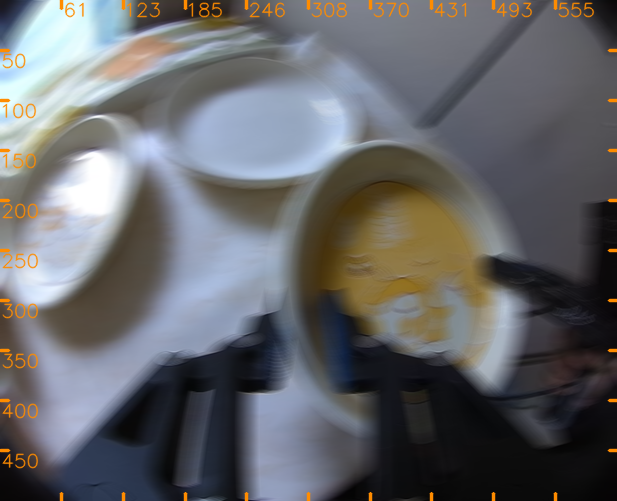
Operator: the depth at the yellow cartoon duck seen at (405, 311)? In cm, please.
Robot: about 12 cm
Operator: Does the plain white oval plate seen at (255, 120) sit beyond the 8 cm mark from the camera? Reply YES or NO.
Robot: YES
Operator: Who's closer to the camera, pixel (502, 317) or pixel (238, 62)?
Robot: pixel (502, 317)
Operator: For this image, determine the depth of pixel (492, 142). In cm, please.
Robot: about 38 cm
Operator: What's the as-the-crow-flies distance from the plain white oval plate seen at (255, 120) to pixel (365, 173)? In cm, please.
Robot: about 10 cm
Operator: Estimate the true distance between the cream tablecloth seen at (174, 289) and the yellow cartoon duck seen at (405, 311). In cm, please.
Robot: about 13 cm
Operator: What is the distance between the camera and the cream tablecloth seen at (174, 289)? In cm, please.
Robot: about 11 cm
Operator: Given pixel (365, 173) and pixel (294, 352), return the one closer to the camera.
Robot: pixel (294, 352)
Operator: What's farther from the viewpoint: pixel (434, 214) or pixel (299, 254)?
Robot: pixel (434, 214)
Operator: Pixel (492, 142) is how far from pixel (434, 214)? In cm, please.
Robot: about 45 cm
